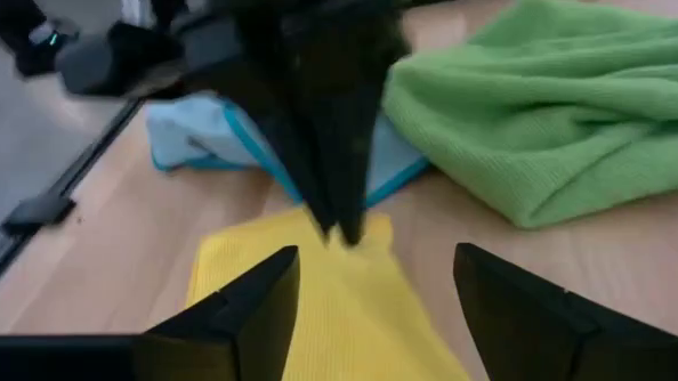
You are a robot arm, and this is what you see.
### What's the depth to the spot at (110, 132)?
~360 mm.

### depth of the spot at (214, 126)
~240 mm.

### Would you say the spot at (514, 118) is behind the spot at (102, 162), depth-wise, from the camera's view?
No.

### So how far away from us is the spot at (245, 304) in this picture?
~69 mm.

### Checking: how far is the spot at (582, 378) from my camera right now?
~56 mm.

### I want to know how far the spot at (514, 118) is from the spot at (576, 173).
~42 mm.

